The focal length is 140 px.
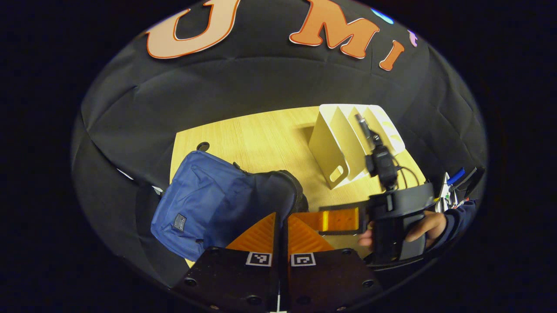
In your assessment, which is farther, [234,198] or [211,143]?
[211,143]

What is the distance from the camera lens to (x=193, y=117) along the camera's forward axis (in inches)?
19.26

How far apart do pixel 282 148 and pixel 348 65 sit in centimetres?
51.7

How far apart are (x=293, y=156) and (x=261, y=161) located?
0.12 metres

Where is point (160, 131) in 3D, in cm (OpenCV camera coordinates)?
(-51.6, -14.3, 43.3)

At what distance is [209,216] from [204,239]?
7.2cm

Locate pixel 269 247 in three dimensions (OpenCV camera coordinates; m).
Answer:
(-0.006, 0.070, 0.080)

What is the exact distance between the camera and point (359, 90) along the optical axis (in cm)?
57.4

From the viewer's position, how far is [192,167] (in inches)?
13.20

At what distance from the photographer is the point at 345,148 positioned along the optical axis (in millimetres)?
432

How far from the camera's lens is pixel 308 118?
63.9cm

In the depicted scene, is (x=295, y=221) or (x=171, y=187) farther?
(x=171, y=187)

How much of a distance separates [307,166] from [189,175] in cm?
38.8

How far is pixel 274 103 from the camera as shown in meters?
0.57

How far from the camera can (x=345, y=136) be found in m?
0.42

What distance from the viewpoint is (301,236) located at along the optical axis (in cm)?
9.5

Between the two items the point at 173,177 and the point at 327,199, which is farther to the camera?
the point at 327,199
